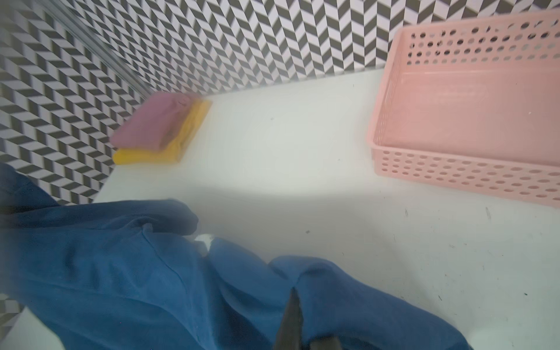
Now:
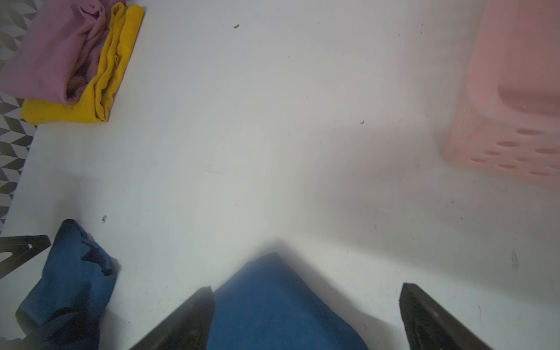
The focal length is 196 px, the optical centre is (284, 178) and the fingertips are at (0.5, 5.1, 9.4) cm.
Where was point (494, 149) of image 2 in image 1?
[384, 162]
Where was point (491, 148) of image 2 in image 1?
[382, 162]
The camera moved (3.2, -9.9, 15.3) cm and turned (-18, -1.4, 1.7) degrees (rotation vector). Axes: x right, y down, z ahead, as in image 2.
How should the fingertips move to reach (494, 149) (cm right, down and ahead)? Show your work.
Match in image 1: (384, 162)
Lens distortion: small
Corrected for the turn = (384, 162) rotated by (18, 1.4, -1.7) degrees = (397, 92)
Parallax in x = 397 − 494 = -97 px
Pixels from centre = 397 − 284 = 113 px
Depth = (focal length × move right − pixels from centre × move ahead) / parallax = (196 × 3.2 − 113 × 15.3) / (-97) = (627.2 − 1728.9) / (-97) = -1101.7 / (-97) = 11.4 cm
Right of the camera = (x − centre x) × depth / focal length = (494 − 284) × 11.4 / 196 = 12.2 cm
Down from the camera = (y − centre y) × depth / focal length = (149 − 178) × 11.4 / 196 = -1.7 cm
Offset = (right, down, depth) − fingertips = (12.2, -1.7, 11.4) − (0.5, 5.1, 9.4) = (11.7, -6.8, 2.0) cm
Between the fingers? no
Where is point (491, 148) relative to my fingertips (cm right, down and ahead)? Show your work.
Match in image 1: (382, 162)
Lens distortion: small
Corrected for the turn = (382, 162) rotated by (18, 1.4, -1.7) degrees = (395, 92)
Parallax in x = 395 − 491 = -96 px
Pixels from centre = 395 − 284 = 111 px
Depth = (focal length × move right − pixels from centre × move ahead) / parallax = (196 × 3.2 − 111 × 15.3) / (-96) = (627.2 − 1698.3) / (-96) = -1071.1 / (-96) = 11.2 cm
Right of the camera = (x − centre x) × depth / focal length = (491 − 284) × 11.2 / 196 = 11.8 cm
Down from the camera = (y − centre y) × depth / focal length = (148 − 178) × 11.2 / 196 = -1.7 cm
Offset = (right, down, depth) − fingertips = (11.8, -1.7, 11.2) − (0.5, 5.1, 9.4) = (11.3, -6.8, 1.8) cm
Between the fingers? no
